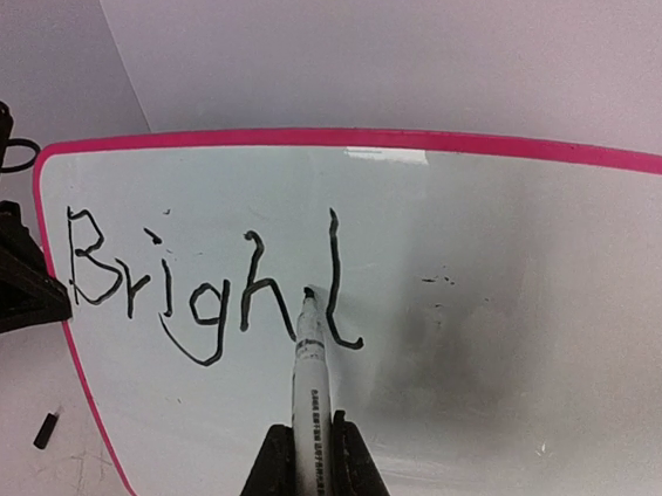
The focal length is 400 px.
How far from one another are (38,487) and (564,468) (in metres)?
0.447

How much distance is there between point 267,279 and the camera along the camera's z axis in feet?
0.467

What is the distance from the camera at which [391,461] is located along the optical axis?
0.153 m

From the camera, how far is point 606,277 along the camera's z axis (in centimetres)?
10.6

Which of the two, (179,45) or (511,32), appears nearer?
(511,32)

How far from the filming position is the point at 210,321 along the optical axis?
0.158 metres

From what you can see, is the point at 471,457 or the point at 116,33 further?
the point at 116,33

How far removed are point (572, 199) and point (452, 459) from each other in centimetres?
10.9

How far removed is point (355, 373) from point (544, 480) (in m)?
0.097

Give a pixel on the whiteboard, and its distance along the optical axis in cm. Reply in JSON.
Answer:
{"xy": [553, 286], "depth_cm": 11.2}

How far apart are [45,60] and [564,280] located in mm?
769

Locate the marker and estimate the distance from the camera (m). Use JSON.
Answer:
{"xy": [309, 366], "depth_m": 0.103}

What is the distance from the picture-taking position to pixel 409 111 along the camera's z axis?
0.522 m

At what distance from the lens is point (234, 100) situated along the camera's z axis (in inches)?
25.19

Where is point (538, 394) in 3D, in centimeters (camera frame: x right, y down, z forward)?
(7.4, 5.2, 12.5)

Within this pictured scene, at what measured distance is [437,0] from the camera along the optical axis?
39.2cm

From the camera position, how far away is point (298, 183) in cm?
12.7

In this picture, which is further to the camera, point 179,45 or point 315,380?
point 179,45

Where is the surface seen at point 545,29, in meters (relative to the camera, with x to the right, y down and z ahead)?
(0.241, -0.239, 0.361)
